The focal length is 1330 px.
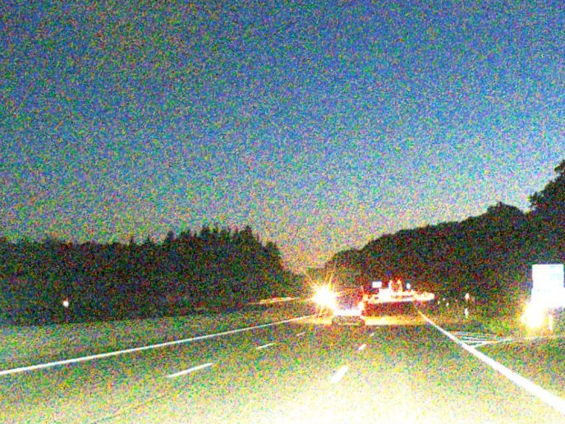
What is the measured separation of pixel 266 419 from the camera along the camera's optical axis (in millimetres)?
17869

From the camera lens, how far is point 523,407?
20.2m

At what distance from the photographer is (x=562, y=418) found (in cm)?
1812

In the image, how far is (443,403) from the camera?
20.7m

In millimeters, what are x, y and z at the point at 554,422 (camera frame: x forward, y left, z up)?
(17410, -3635, -2683)

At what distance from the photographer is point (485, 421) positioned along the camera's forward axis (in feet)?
57.8

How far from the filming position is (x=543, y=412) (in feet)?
63.0

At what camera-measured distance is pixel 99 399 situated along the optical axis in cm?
2137

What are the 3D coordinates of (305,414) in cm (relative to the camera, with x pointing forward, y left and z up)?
(1864, -33, -272)

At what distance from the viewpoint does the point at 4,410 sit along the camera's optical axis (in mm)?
19149

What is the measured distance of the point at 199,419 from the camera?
17850 millimetres
